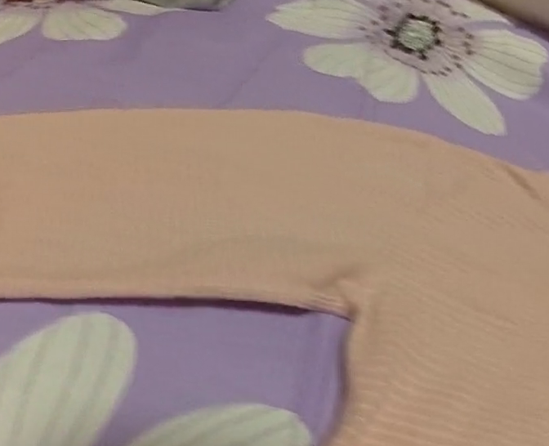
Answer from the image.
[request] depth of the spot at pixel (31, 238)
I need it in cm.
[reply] 20.4 cm
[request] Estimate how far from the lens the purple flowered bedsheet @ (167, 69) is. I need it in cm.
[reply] 32.2 cm
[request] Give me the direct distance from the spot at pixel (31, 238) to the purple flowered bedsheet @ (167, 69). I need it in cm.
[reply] 16.3 cm
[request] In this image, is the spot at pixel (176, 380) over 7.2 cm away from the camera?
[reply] yep
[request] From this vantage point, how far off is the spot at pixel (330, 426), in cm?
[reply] 17.5 cm
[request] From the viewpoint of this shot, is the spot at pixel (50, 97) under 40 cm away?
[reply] yep
